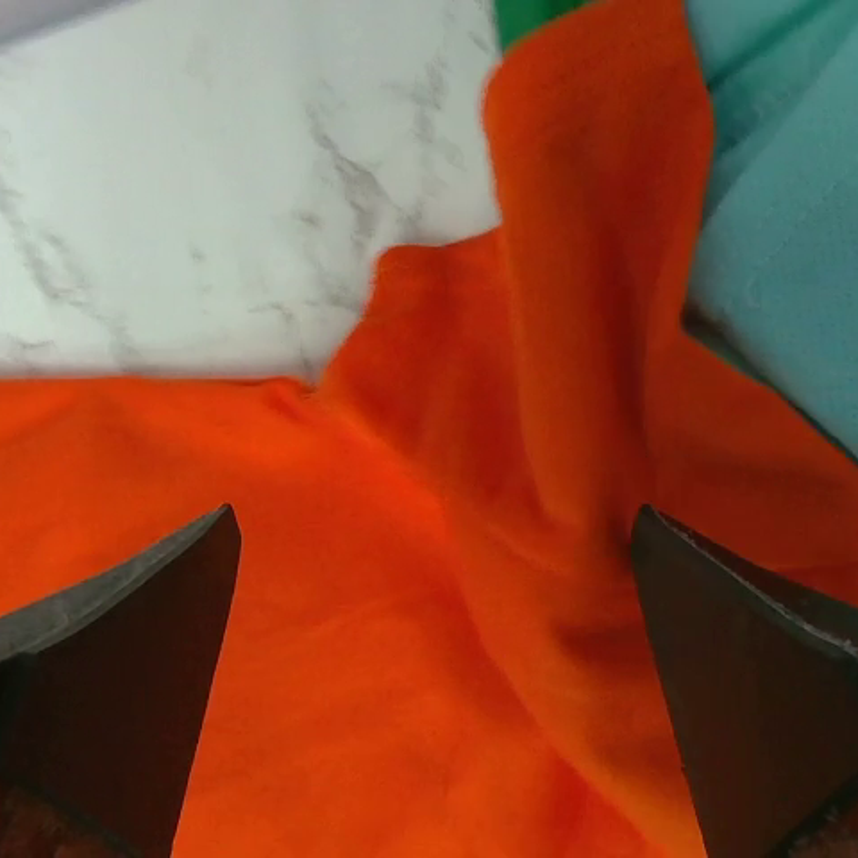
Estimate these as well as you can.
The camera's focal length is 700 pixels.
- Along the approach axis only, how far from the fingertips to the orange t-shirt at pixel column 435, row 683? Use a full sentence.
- The forward offset of the orange t-shirt from the gripper's fingertips along the gripper's axis is 0.6 centimetres.
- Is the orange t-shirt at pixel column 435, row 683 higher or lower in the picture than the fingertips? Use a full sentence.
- The orange t-shirt at pixel column 435, row 683 is lower in the picture.
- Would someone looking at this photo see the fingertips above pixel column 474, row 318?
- No.
